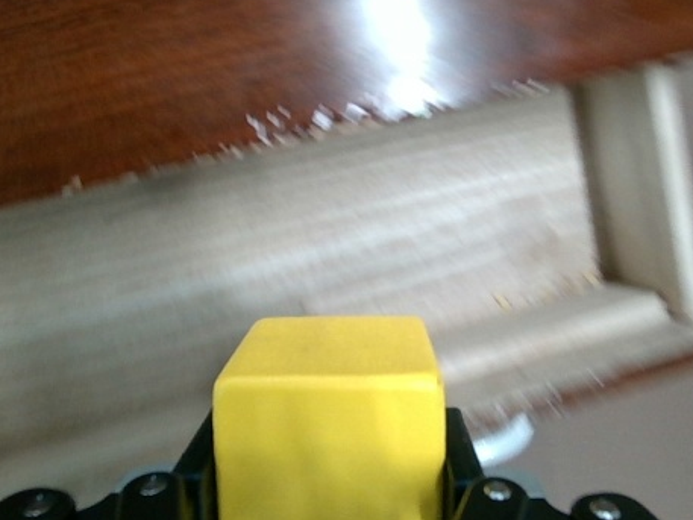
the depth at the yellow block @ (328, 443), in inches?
about 5.1 inches
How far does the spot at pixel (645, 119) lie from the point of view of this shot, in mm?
about 231 millimeters
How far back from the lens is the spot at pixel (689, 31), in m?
about 0.181 meters
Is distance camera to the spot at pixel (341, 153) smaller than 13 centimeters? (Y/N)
N
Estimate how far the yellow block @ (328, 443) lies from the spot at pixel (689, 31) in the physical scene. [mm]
about 171 millimeters
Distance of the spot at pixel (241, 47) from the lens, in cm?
about 16.8 centimeters
